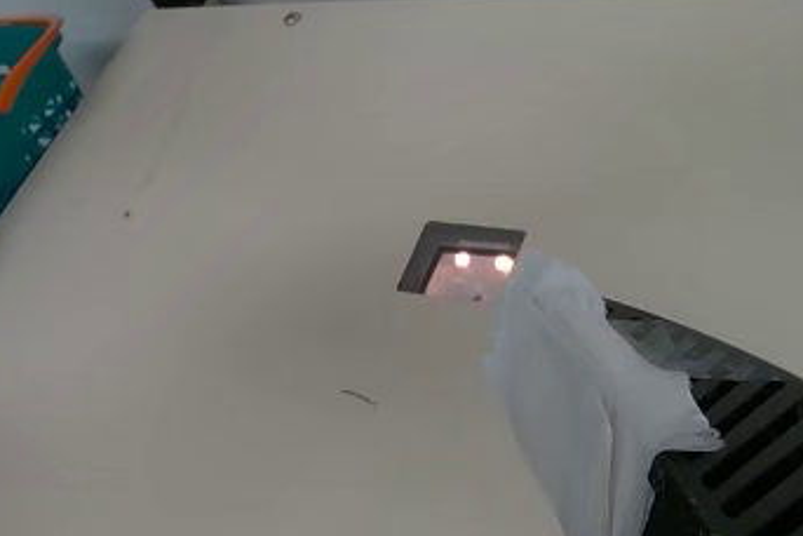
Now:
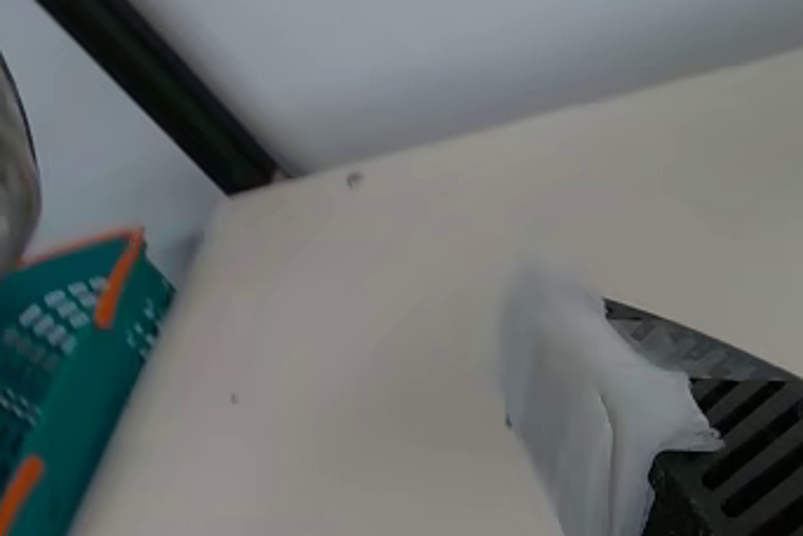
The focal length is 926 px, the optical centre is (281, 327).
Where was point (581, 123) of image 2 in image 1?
[534, 16]
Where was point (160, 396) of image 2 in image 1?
[49, 199]
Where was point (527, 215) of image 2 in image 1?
[461, 95]
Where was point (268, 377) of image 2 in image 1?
[167, 202]
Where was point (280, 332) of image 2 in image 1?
[187, 160]
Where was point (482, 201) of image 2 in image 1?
[420, 71]
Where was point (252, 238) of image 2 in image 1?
[175, 58]
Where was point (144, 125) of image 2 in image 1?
out of view
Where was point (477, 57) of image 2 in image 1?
out of view
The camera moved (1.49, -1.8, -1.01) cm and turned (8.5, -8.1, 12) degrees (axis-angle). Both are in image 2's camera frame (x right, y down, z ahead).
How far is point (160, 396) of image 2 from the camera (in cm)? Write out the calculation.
Same point in image 1: (49, 199)
Lens distortion: small
Corrected for the turn = (49, 199) rotated by (-8.5, 8.1, -12) degrees = (178, 374)
Disparity in y = 374 − 396 = -22 px
Pixels from centre = 374 − 327 = 47 px
Depth = (focal length × move down − pixels from centre × move ahead) / disparity = (926 × (-1.8) − 47 × (-1.01)) / (-22) = (-1666.8 − (-47.47)) / (-22) = -1619.33 / (-22) = 73.6 cm
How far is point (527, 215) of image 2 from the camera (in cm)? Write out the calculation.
Same point in image 1: (461, 95)
Lens distortion: small
Corrected for the turn = (461, 95) rotated by (-8.5, 8.1, -12) degrees = (554, 185)
Disparity in y = 185 − 215 = -30 px
Pixels from centre = 185 − 327 = -142 px
Depth = (focal length × move down − pixels from centre × move ahead) / disparity = (926 × (-1.8) − (-142) × (-1.01)) / (-30) = (-1666.8 − 143.42) / (-30) = -1810.22 / (-30) = 60.3 cm
